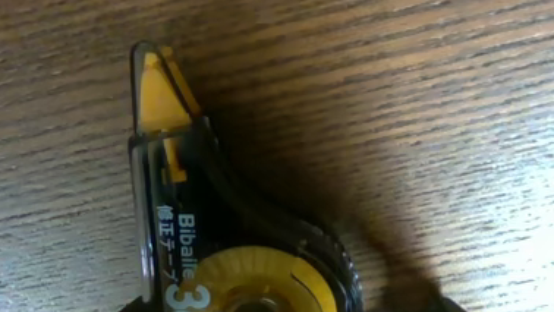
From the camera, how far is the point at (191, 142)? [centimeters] 7.7 cm
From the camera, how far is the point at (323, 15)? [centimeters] 7.8 cm
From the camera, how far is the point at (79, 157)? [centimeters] 8.9 cm
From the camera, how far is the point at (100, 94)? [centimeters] 8.5 cm
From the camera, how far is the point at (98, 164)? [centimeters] 8.9 cm
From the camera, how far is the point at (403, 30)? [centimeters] 7.8 cm
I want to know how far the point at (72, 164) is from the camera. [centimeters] 8.9 cm
